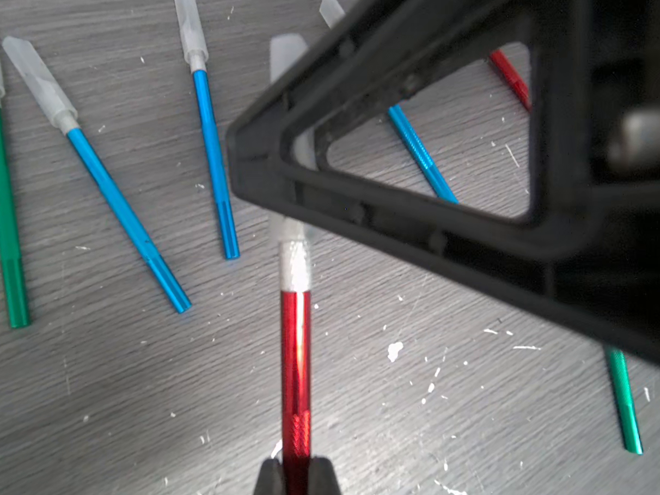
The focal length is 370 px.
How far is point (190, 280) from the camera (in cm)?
17.7
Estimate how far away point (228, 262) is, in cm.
18.4
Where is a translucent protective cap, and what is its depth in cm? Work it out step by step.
Position in the image: (53, 101)
Edges: (9, 36), (71, 129)
Span in pixels = sqrt((71 - 9)^2 + (129 - 36)^2) = 112 px
True span ≈ 4.9 cm
Depth = focal length * true span / span in pixels = 370 * 4.9 / 112 = 16.2 cm
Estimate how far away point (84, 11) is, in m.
0.187
